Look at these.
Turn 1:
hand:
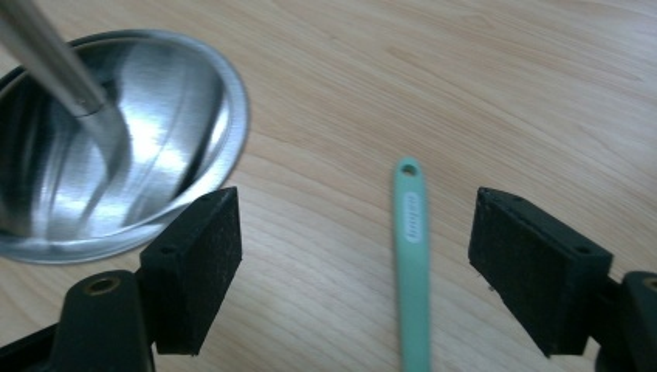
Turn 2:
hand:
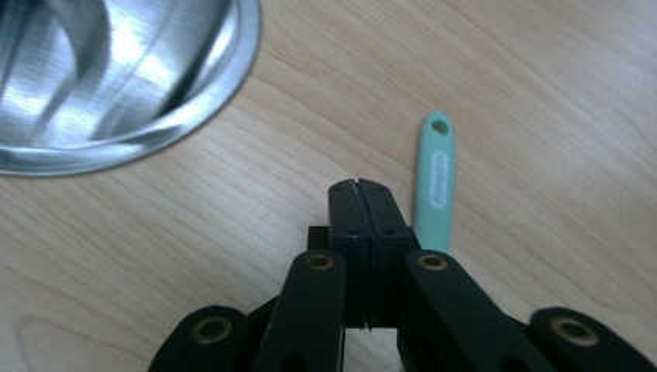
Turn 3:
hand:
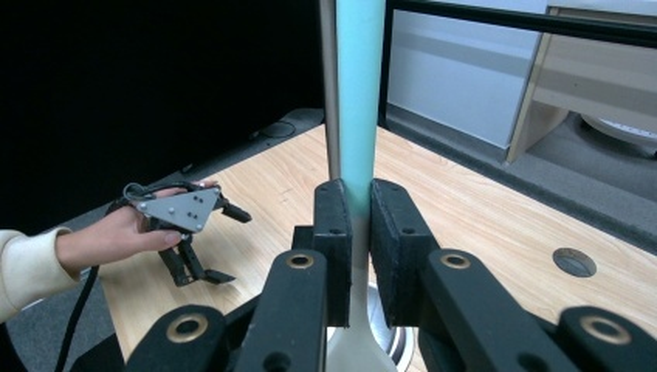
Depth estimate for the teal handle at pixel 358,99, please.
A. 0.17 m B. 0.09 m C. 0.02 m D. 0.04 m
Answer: B. 0.09 m
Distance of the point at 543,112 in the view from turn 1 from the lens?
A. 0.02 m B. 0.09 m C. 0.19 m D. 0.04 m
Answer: C. 0.19 m
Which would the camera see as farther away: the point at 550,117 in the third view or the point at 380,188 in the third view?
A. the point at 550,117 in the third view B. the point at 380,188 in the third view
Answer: A. the point at 550,117 in the third view
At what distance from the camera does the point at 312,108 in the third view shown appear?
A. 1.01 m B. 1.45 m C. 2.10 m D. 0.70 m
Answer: C. 2.10 m
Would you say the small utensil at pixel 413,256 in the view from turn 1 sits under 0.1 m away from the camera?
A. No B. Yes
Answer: A. No
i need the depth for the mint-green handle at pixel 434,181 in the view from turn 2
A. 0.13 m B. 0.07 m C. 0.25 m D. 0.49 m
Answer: A. 0.13 m
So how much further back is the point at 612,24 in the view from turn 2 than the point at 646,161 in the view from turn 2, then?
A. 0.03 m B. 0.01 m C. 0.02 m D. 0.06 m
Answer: A. 0.03 m
